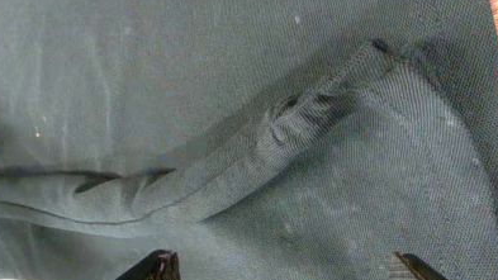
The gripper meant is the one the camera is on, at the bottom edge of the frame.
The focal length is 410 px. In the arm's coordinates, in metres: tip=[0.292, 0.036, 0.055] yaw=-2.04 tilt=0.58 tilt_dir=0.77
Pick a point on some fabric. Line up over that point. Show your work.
Fabric: at (167, 104)
Spot straight below the gripper: (382, 178)
Error right in the image ~ -0.112 m
Error up in the image ~ 0.015 m
Image right, in the arm's axes = (cos(yaw), sin(yaw)) = (cos(-2.04), sin(-2.04)) = (-0.452, -0.892)
Image up, in the arm's axes = (-sin(yaw), cos(yaw)) = (0.892, -0.452)
Move = error right * image right + error up * image up = -0.112 * (-0.452, -0.892) + 0.015 * (0.892, -0.452) = (0.064, 0.093) m
Target = tip + move = (0.292, 0.036) + (0.064, 0.093) = (0.356, 0.129) m
Length of the move = sqrt(0.064**2 + 0.093**2) = 0.113 m
Lined up already (within 0.02 m)? 0.113 >= 0.02, so no
